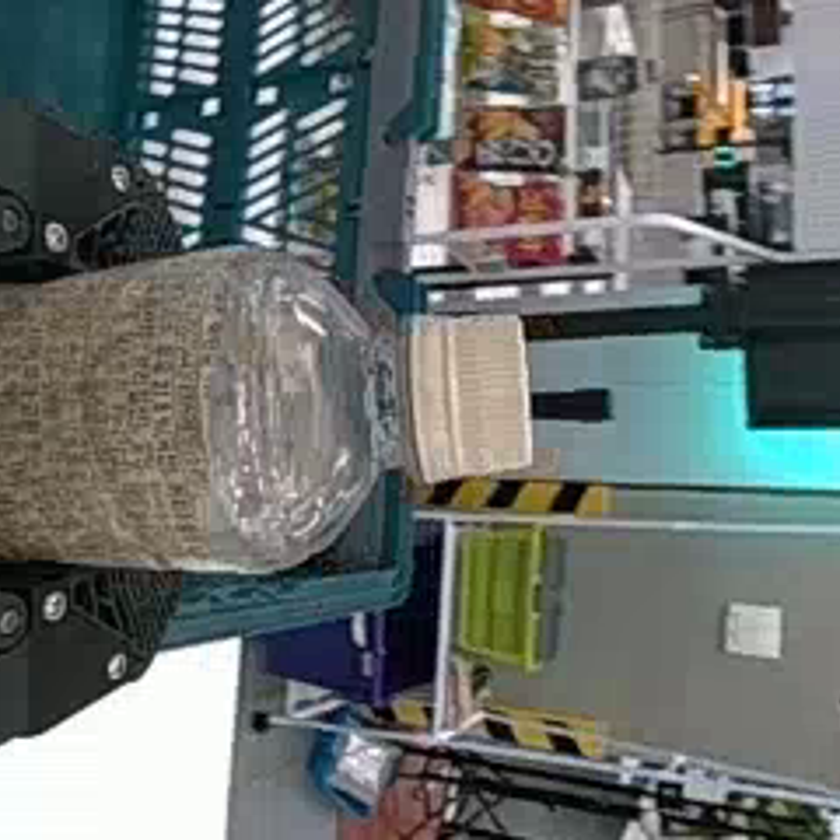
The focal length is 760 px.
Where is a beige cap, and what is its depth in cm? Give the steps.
Pixel: (449, 411)
Endpoints: (415, 399), (526, 394)
Size in pixels = √((526 - 415)² + (399 - 394)²) = 111 px
True size ≈ 2.2 cm
Distance = focal length × true size / size in pixels = 760 × 2.2 / 111 = 15.1 cm
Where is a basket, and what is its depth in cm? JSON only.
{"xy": [222, 82], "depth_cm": 49.3}
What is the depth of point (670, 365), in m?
2.105
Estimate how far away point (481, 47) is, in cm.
150.2
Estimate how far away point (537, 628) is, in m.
1.833
